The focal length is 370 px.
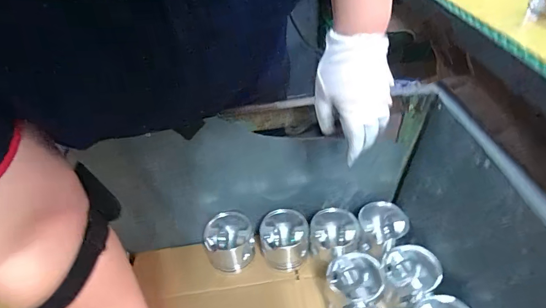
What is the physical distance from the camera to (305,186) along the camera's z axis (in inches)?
28.14

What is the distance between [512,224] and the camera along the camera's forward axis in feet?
1.440

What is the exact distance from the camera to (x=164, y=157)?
591 millimetres

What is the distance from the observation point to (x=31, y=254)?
0.859 feet

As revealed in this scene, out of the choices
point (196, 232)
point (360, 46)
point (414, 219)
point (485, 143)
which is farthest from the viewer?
point (196, 232)

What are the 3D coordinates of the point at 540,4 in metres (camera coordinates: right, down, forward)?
(0.336, -0.187, 0.460)

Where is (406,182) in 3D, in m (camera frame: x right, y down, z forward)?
(0.252, 0.053, 0.688)

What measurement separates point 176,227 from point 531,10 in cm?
68.0

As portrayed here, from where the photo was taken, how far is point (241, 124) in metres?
0.583

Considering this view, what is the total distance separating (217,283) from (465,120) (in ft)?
1.673

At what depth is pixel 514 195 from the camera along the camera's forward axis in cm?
42.8

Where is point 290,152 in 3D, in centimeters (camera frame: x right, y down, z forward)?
(3.1, -0.2, 64.4)

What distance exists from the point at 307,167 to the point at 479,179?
0.929 feet

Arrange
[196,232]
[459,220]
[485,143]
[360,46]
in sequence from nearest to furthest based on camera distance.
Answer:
1. [360,46]
2. [485,143]
3. [459,220]
4. [196,232]

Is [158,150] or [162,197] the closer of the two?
[158,150]

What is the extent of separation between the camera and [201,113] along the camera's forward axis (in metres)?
0.464

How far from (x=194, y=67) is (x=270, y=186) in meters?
0.324

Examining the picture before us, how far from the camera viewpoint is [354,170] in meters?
0.683

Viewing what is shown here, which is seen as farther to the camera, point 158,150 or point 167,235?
point 167,235

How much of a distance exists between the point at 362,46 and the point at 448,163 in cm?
26.5

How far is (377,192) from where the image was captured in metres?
0.720

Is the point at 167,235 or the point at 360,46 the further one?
the point at 167,235

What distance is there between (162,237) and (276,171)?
11.02 inches
